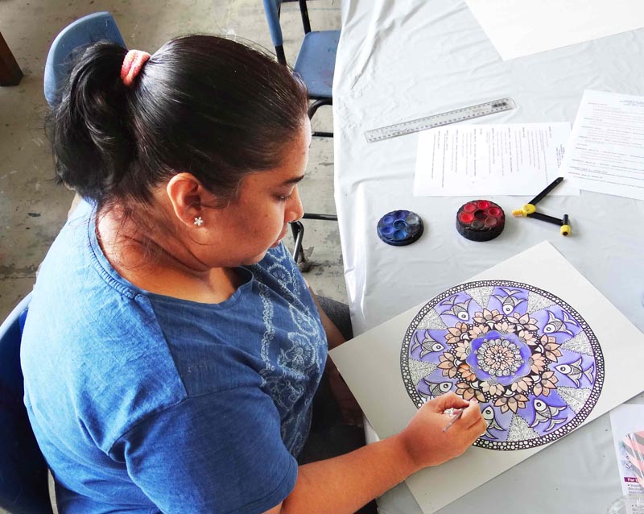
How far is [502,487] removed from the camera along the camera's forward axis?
2.31 feet

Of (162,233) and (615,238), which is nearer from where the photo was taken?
(162,233)

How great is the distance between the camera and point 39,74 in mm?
2783

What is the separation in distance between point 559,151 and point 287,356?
25.8 inches

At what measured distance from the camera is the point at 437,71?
48.0 inches

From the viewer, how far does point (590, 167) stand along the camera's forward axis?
3.33ft

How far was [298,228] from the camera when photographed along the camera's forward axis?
1.80 m

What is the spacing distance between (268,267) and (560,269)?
1.54 ft

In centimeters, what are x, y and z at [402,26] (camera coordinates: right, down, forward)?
(19, -55, 133)

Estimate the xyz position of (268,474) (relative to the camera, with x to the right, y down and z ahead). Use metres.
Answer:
(-0.06, 0.25, 0.63)

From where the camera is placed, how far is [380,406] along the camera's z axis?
2.63 ft

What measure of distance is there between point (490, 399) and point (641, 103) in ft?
2.30

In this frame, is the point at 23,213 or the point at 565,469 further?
the point at 23,213

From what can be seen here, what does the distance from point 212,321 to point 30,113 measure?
242cm

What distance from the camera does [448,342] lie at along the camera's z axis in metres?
0.84

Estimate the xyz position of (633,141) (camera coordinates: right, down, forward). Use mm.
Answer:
(582, -216, 1037)

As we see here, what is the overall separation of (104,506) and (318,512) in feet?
0.94

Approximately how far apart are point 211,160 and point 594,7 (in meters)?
1.12

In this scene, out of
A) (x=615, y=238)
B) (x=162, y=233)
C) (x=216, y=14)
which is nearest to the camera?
(x=162, y=233)

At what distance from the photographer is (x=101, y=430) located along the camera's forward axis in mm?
593

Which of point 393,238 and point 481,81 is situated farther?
point 481,81

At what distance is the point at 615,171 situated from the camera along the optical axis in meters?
1.00

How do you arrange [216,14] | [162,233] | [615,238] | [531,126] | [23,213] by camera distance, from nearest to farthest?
[162,233], [615,238], [531,126], [23,213], [216,14]
